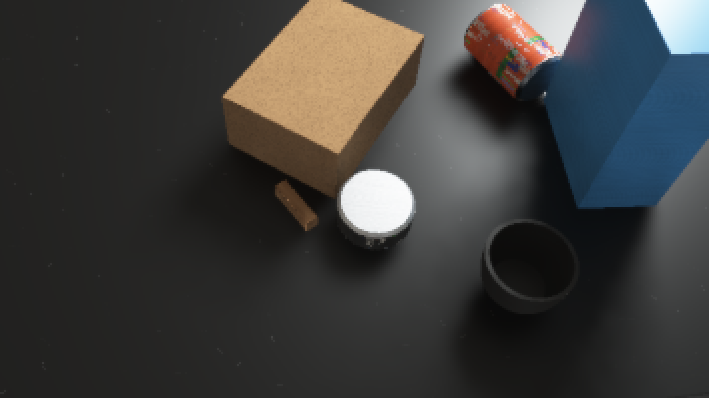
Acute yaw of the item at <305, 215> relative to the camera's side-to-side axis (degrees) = 51
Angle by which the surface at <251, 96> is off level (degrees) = 1
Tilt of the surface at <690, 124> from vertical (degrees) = 0
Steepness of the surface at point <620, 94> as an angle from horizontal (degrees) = 90
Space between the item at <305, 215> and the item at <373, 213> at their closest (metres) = 0.022
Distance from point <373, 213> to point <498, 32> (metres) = 0.289
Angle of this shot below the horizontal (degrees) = 58
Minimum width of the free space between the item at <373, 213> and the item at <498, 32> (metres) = 0.193
